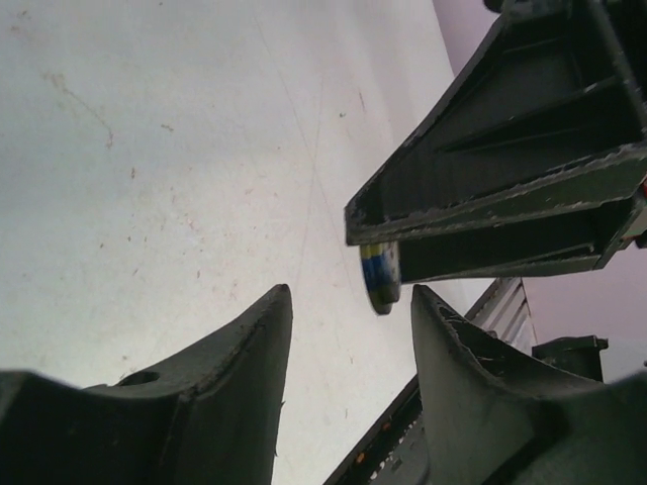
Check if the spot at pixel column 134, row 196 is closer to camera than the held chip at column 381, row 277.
nope
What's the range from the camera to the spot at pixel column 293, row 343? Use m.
0.294
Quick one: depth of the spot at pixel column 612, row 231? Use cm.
13.3
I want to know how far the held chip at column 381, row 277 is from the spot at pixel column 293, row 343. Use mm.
174
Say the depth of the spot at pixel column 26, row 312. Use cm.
18.3
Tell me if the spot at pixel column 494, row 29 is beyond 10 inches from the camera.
nope
